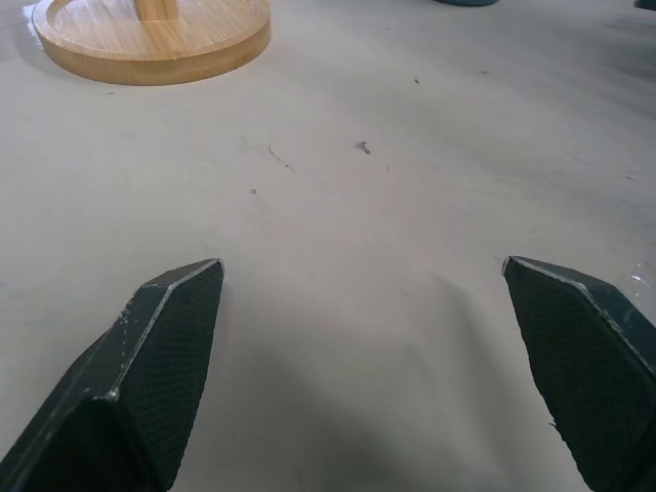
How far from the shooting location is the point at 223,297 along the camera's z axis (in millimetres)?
119

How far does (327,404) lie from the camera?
0.101 meters

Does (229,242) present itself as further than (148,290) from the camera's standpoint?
Yes

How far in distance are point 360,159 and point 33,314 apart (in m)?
0.125

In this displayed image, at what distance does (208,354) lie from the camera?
0.288 ft

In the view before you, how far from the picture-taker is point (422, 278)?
0.130m

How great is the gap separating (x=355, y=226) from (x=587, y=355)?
87 mm

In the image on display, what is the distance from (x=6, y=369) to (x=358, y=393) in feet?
0.297

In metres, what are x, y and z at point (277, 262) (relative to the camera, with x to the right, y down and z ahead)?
(-0.016, 0.005, 0.130)

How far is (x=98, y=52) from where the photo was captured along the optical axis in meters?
0.195

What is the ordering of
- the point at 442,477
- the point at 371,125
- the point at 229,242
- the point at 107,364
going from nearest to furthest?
the point at 107,364
the point at 442,477
the point at 229,242
the point at 371,125

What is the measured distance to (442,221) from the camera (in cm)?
14.8

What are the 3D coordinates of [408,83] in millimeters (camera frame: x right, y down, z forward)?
(42, -88, 214)

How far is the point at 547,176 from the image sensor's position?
0.169m

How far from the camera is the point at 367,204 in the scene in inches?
5.95

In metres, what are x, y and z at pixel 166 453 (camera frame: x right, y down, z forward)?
(-0.027, 0.035, 0.067)

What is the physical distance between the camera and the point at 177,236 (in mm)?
135

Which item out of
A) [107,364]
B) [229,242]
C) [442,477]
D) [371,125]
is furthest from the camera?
[371,125]

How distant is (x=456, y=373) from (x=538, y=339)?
2.9 centimetres

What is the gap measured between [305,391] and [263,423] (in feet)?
0.043

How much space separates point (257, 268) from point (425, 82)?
149mm

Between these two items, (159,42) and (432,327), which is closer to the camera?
(432,327)

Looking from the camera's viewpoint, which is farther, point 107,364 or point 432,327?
point 432,327
